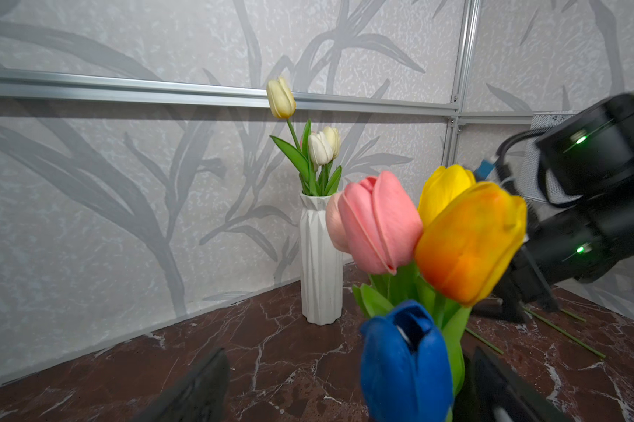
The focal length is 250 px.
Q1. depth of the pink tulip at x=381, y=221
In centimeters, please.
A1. Around 10.8 cm.

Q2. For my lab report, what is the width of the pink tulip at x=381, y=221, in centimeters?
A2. Around 3.5 cm.

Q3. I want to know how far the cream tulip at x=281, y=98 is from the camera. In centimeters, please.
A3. Around 31.8 cm.

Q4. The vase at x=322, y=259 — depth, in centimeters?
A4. Around 43.3 cm.

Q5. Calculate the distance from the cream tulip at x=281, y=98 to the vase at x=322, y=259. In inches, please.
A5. Around 9.6 in.

